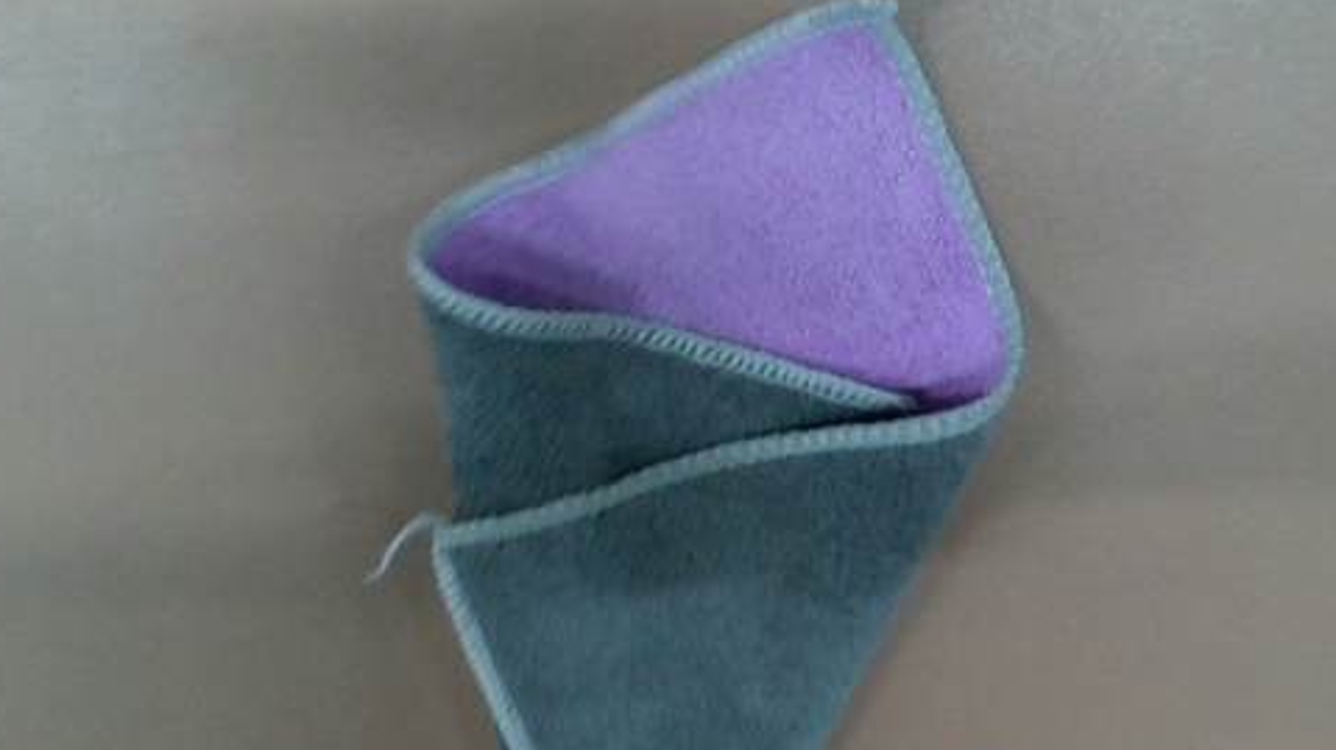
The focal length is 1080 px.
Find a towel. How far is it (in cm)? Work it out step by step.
Position in the image: (723, 324)
Endpoints: (443, 592), (969, 467)
Span in the image = sqrt((969 - 443)^2 + (592 - 467)^2) = 541 px
Real span: about 13.1 cm
Depth = focal length * real span / span in the image = 1080 * 13.1 / 541 = 26.2 cm
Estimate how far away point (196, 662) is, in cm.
29.4
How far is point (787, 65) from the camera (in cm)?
22.4
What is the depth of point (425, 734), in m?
0.29
